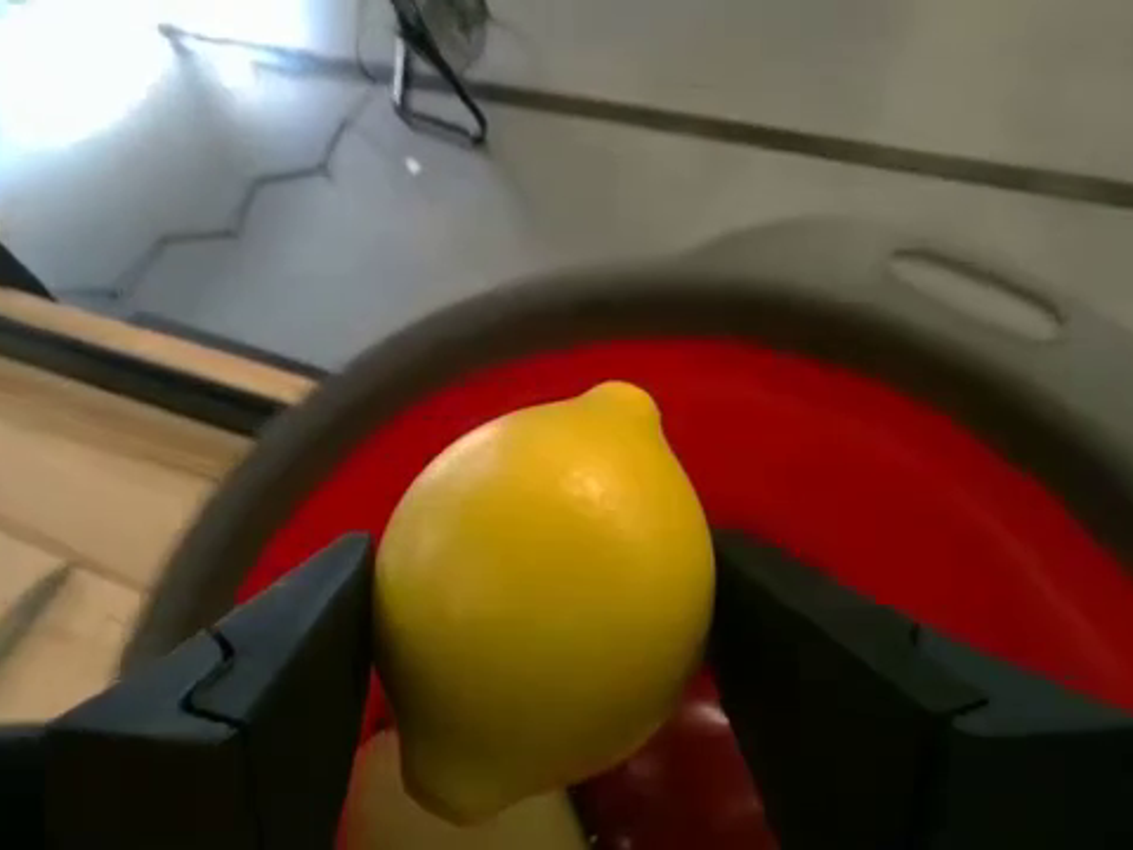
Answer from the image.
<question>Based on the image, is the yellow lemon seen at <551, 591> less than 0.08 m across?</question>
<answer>Yes</answer>
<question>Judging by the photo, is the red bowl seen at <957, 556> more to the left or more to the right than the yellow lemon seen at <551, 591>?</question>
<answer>Right</answer>
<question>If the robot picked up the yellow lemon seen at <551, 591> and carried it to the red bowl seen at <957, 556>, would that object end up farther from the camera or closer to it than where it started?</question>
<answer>Farther</answer>
